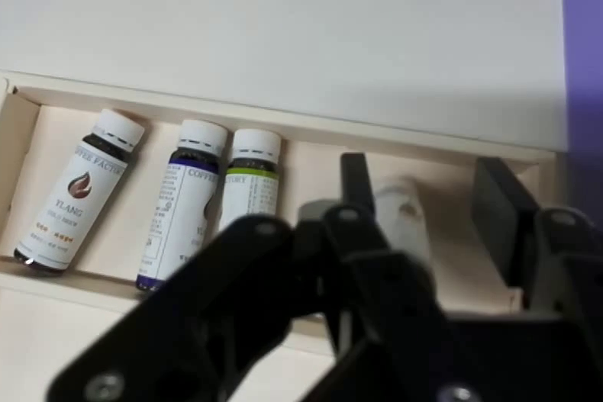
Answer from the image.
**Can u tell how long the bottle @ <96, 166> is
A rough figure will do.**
Around 3 inches long.

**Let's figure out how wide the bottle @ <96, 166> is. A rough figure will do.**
Something like 1 inch.

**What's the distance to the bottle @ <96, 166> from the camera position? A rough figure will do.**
Somewhere near 10 inches.

